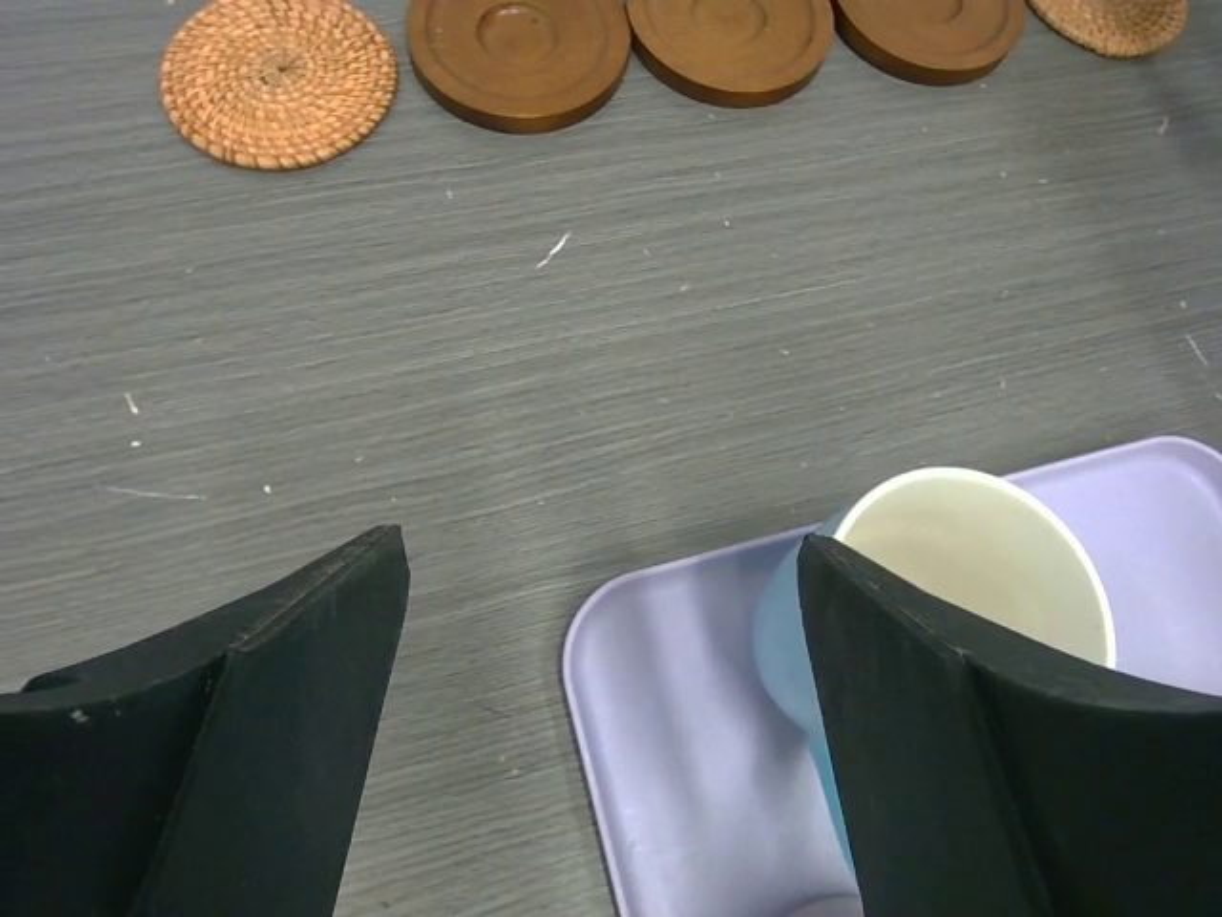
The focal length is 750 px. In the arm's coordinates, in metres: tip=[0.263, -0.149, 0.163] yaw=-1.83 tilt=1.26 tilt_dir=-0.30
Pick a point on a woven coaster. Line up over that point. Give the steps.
Woven coaster: at (273, 85)
Going straight down, the gripper lands at: (562, 639)
Gap right in the picture ~ -0.143 m
Gap up in the picture ~ 0.250 m
Picture right, in the arm's axes = (cos(yaw), sin(yaw)) = (cos(-1.83), sin(-1.83)) = (-0.256, -0.967)
Picture up, in the arm's axes = (-sin(yaw), cos(yaw)) = (0.967, -0.256)
Move = gap right * picture right + gap up * picture up = -0.143 * (-0.256, -0.967) + 0.250 * (0.967, -0.256) = (0.278, 0.074) m
Goal = tip + move = (0.263, -0.149) + (0.278, 0.074) = (0.541, -0.075) m
Length of the move = sqrt(0.278**2 + 0.074**2) = 0.288 m
Lined up before moving (within 0.02 m)? 0.288 >= 0.02, so no
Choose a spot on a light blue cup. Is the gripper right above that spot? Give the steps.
Light blue cup: at (783, 660)
Going straight down, the gripper lands at: (562, 639)
Gap right in the picture ~ 0.062 m
Gap up in the picture ~ -0.012 m
Picture right, in the arm's axes = (cos(yaw), sin(yaw)) = (cos(-1.83), sin(-1.83)) = (-0.256, -0.967)
Picture up, in the arm's axes = (-sin(yaw), cos(yaw)) = (0.967, -0.256)
Move = gap right * picture right + gap up * picture up = 0.062 * (-0.256, -0.967) + (-0.012) * (0.967, -0.256) = (-0.027, -0.057) m
Goal = tip + move = (0.263, -0.149) + (-0.027, -0.057) = (0.236, -0.206) m
Length of the move = sqrt((-0.027)**2 + (-0.057)**2) = 0.063 m
Lined up (within 0.02 m)? 0.063 >= 0.02, so no
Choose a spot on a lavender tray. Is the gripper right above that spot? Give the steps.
Lavender tray: at (711, 810)
Going straight down, the gripper lands at: (562, 639)
Gap right in the picture ~ 0.056 m
Gap up in the picture ~ -0.059 m
Picture right, in the arm's axes = (cos(yaw), sin(yaw)) = (cos(-1.83), sin(-1.83)) = (-0.256, -0.967)
Picture up, in the arm's axes = (-sin(yaw), cos(yaw)) = (0.967, -0.256)
Move = gap right * picture right + gap up * picture up = 0.056 * (-0.256, -0.967) + (-0.059) * (0.967, -0.256) = (-0.071, -0.039) m
Goal = tip + move = (0.263, -0.149) + (-0.071, -0.039) = (0.192, -0.188) m
Length of the move = sqrt((-0.071)**2 + (-0.039)**2) = 0.081 m
Lined up (within 0.02 m)? 0.081 >= 0.02, so no
